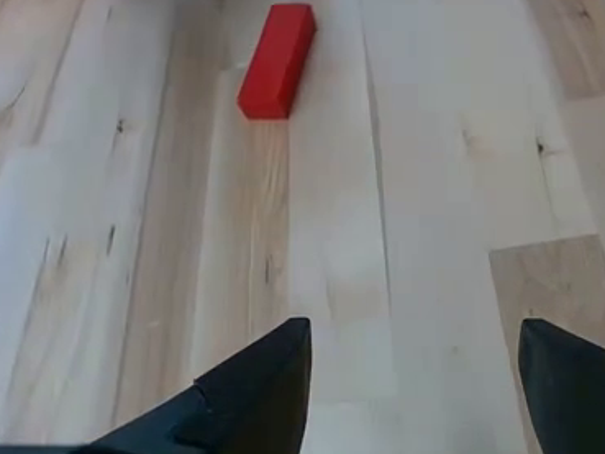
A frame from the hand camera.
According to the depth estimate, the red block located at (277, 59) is 29.3 cm from the camera.
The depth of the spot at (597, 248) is 20.1 cm.
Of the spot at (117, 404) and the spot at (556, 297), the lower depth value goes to the spot at (556, 297).
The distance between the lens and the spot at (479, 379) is 19.0 cm.
